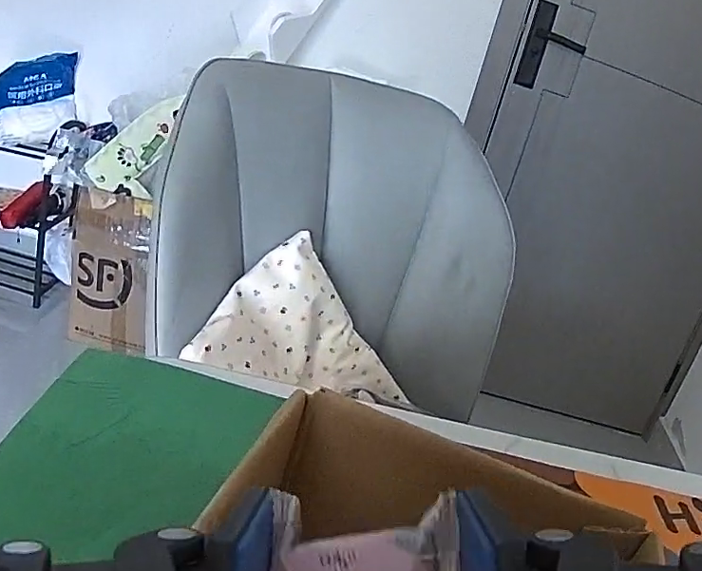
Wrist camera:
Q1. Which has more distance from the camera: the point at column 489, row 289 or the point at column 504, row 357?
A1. The point at column 504, row 357, it's more distant.

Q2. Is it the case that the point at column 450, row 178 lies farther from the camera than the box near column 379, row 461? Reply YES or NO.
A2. YES.

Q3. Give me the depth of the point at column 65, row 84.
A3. The point at column 65, row 84 sits about 178cm away.

